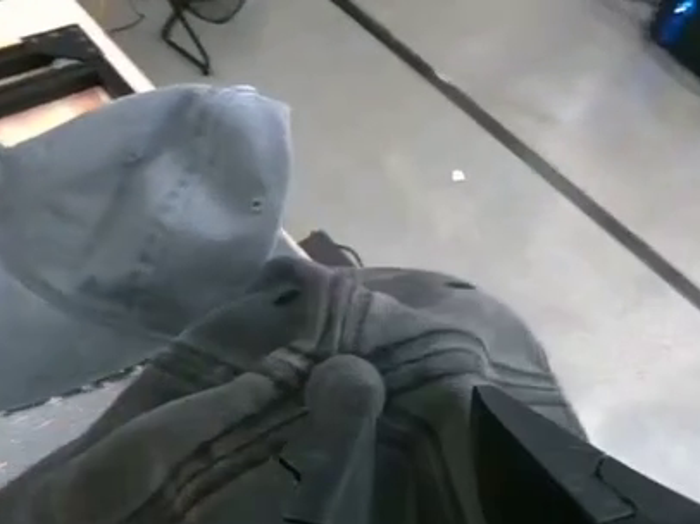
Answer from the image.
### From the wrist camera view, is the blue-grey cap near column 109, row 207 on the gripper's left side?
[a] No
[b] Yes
[b]

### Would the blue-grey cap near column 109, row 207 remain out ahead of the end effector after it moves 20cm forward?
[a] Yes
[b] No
[b]

